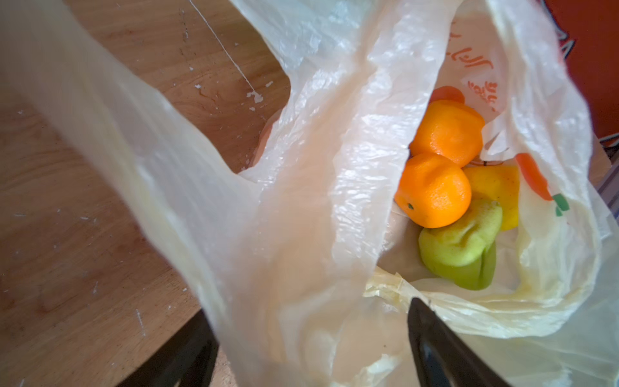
1. If the yellow fruit located at (x=495, y=182) switched sides relative to the gripper, would it end up on the camera's left?
yes
2. Is a rightward sweep from the image centre the one that risks meeting the green fruit located at (x=456, y=247)?
yes
3. Turn the image a quarter turn anticlockwise: which of the yellow fruit located at (x=495, y=182) or the green fruit located at (x=456, y=247) is then nearer the right-hand edge?
the green fruit
